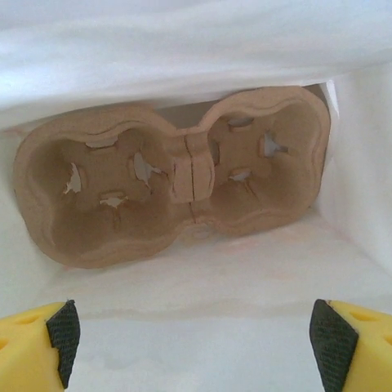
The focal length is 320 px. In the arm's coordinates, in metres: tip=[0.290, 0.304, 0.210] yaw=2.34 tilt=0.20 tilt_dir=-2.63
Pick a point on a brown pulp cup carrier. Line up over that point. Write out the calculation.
Brown pulp cup carrier: pixel (177, 184)
Spot straight below the gripper: (182, 198)
Offset right in the image: about -0.004 m
Offset up in the image: about 0.011 m
Image right, in the arm's axes = (cos(yaw), sin(yaw)) = (cos(2.34), sin(2.34)) = (-0.696, 0.718)
Image up, in the arm's axes = (-sin(yaw), cos(yaw)) = (-0.718, -0.696)
Move = offset right * image right + offset up * image up = -0.004 * (-0.696, 0.718) + 0.011 * (-0.718, -0.696) = (-0.005, -0.011) m
New position = tip + move = (0.290, 0.304) + (-0.005, -0.011) = (0.285, 0.293) m
Length of the move = sqrt((-0.005)^2 + (-0.011)^2) = 0.012 m
Lined up before moving (within 0.02 m)? 0.012 < 0.02, so yes
